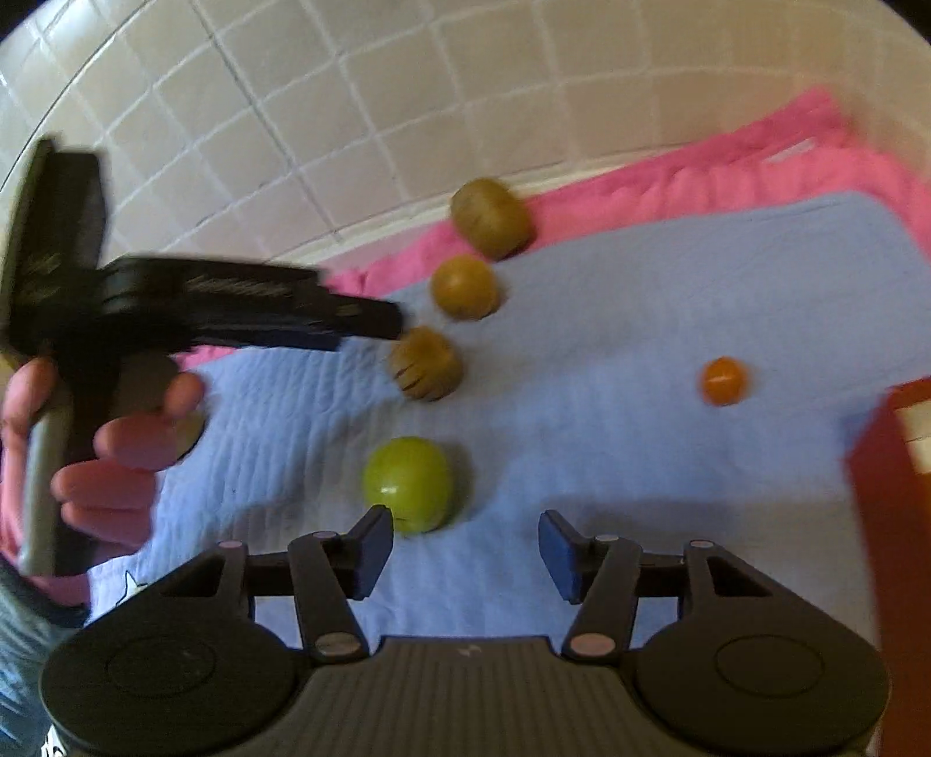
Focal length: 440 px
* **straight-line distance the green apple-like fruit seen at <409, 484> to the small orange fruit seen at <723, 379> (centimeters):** 17
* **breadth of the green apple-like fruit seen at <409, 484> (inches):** 2
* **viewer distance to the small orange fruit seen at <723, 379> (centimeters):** 19
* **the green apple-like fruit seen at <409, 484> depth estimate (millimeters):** 202
